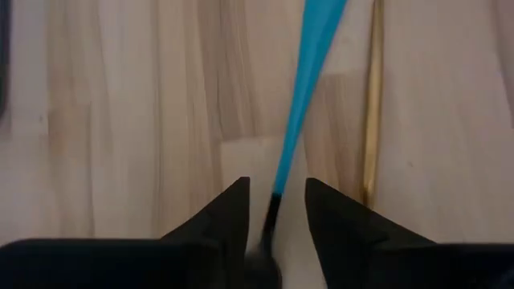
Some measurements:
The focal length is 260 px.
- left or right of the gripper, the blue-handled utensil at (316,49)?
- Right, I think.
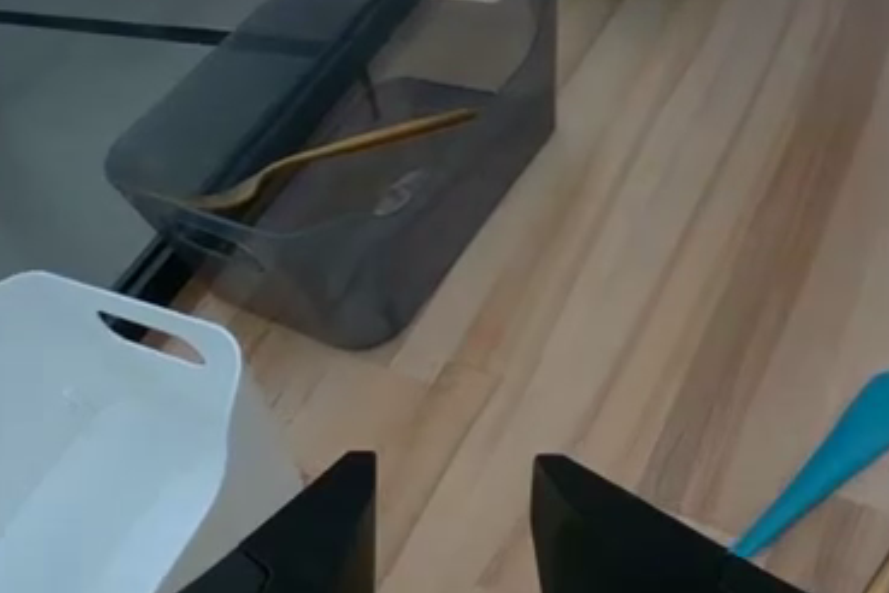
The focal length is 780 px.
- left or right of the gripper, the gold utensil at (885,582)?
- Right, I think.
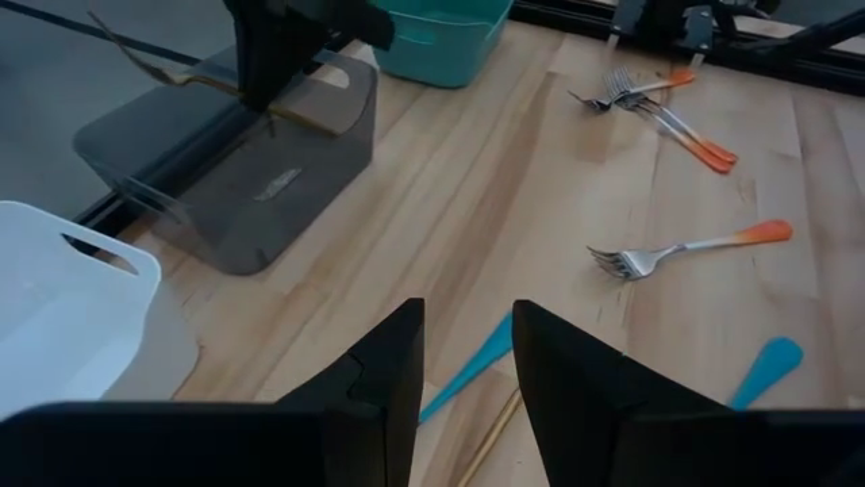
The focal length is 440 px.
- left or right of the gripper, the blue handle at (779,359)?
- Right, I think.
